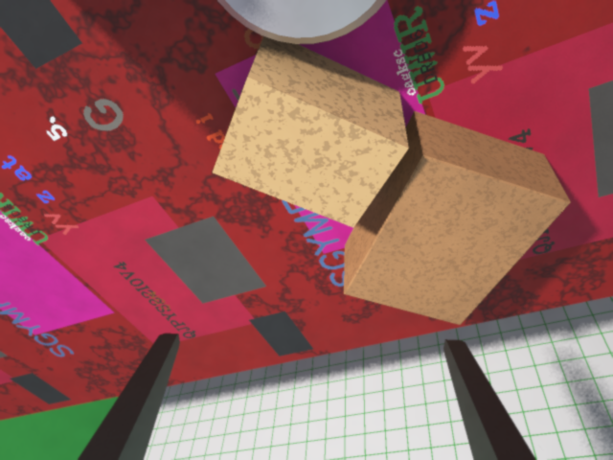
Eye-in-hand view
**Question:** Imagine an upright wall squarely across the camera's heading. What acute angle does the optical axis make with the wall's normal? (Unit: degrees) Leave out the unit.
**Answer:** 48

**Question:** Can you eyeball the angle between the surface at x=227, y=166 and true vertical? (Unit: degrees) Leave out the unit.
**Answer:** 90

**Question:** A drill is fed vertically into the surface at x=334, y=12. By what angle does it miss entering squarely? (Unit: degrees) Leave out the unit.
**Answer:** 0

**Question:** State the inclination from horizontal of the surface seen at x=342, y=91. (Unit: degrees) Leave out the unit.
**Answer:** 90

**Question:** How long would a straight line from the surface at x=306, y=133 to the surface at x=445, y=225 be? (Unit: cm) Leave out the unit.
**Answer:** 9

